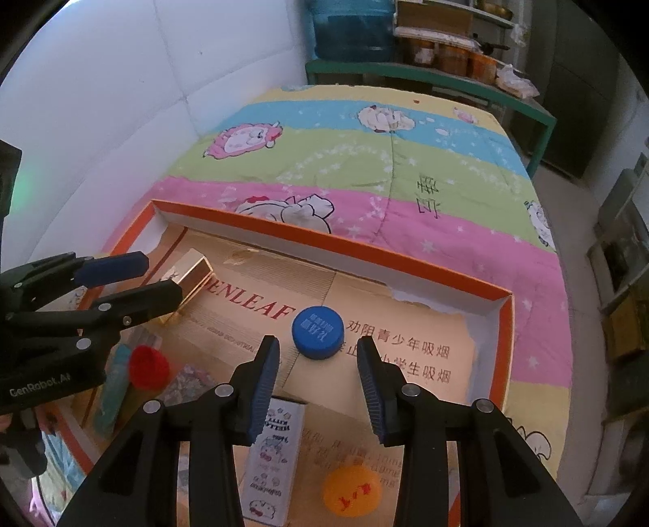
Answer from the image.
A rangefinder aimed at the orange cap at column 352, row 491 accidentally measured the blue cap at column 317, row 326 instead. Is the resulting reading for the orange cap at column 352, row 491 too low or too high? Too high.
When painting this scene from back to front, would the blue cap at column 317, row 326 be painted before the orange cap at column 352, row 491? Yes.
